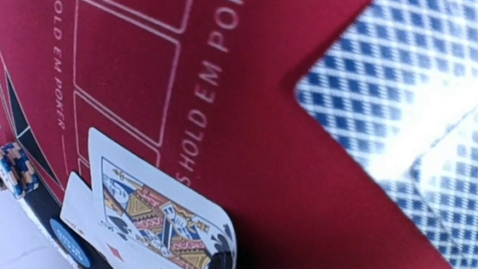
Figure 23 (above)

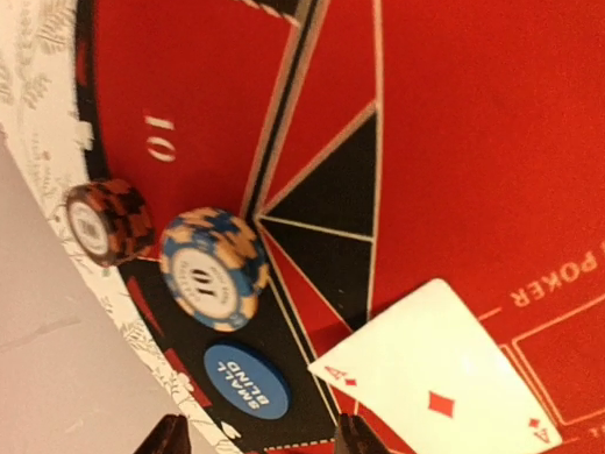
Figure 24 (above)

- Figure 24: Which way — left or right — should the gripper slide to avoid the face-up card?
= left
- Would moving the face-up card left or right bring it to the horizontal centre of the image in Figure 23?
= right
